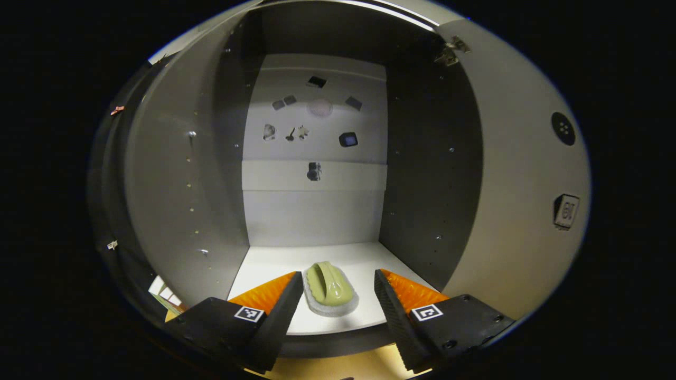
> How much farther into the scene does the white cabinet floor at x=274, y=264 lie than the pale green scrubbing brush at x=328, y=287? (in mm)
112 mm.
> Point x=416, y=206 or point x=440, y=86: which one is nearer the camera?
Point x=440, y=86.
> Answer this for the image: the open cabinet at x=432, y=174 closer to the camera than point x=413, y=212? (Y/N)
Y.
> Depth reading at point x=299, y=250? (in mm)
393 mm.
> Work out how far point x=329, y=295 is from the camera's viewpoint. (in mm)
197 mm.
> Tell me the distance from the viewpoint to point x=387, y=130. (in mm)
404 mm.
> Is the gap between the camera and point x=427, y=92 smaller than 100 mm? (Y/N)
N.
